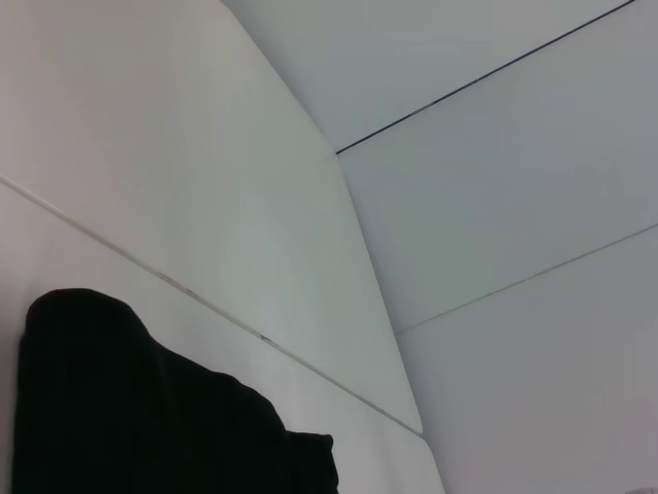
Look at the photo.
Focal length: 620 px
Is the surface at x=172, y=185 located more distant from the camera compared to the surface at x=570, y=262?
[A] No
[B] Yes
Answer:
A
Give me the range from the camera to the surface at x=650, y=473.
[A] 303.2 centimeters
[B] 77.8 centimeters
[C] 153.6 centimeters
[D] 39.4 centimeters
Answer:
B
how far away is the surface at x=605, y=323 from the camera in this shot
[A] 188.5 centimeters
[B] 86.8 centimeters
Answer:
B
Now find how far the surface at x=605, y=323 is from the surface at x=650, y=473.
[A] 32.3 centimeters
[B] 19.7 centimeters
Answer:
B
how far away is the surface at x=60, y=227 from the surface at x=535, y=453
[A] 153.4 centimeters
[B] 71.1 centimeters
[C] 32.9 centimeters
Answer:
B
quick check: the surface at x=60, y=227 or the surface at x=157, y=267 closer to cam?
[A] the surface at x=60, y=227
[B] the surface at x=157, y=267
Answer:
A
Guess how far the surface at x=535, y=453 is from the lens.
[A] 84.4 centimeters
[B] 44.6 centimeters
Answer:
A
